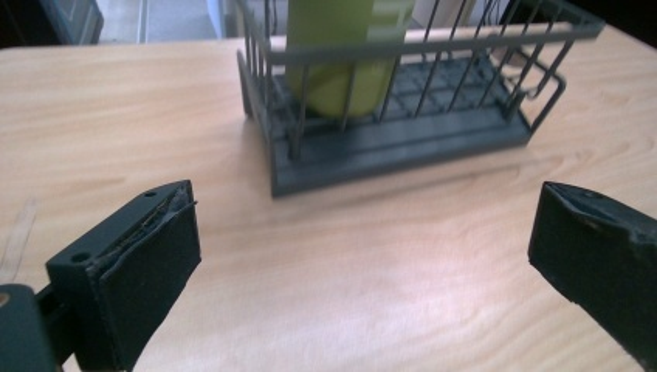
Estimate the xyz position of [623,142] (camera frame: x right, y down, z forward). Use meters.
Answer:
(0.286, -0.043, 0.324)

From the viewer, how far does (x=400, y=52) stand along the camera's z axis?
18.1cm

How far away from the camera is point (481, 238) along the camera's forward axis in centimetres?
22.4

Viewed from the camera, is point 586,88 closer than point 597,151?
No

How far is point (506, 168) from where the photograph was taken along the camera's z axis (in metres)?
0.275

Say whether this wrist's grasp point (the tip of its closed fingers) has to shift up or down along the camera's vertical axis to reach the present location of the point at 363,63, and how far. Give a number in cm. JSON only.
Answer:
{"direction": "up", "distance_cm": 7.6}

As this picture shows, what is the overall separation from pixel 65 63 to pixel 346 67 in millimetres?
288

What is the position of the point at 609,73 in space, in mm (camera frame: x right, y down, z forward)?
(356, -143, 422)

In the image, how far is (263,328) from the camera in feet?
0.563

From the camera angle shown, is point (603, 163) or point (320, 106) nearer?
point (320, 106)

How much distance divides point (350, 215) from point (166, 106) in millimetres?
184

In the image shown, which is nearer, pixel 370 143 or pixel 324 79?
pixel 324 79

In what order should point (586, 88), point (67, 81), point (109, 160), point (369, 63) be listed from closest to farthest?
1. point (369, 63)
2. point (109, 160)
3. point (67, 81)
4. point (586, 88)

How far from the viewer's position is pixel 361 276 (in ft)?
0.643

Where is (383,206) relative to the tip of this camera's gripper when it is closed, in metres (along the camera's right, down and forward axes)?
(0.028, 0.007, 0.119)

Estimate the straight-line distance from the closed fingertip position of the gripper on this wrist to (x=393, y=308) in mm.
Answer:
98

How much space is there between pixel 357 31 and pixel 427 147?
0.380 ft

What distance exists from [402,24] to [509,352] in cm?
18.4

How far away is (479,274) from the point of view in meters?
0.205

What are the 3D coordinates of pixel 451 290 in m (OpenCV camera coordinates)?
(0.072, 0.061, 0.197)

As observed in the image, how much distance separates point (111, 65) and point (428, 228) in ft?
1.055

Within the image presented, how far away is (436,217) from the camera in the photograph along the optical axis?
0.232 metres

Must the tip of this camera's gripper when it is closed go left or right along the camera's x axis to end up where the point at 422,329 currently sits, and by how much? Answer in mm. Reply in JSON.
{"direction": "right", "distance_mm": 41}

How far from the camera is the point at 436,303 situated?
19.0 cm

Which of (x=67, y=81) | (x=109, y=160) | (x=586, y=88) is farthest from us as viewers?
(x=586, y=88)

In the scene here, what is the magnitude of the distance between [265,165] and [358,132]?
0.073 metres

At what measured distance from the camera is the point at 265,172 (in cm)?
24.3
